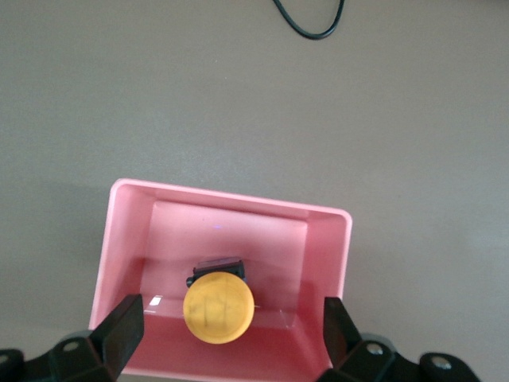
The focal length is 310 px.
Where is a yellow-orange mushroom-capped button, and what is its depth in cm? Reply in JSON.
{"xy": [219, 308], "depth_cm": 16.7}
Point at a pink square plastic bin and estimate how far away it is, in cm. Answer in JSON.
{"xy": [325, 247], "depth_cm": 21.6}
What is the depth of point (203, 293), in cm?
16.7
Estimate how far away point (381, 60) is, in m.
0.271
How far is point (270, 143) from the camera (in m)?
0.258
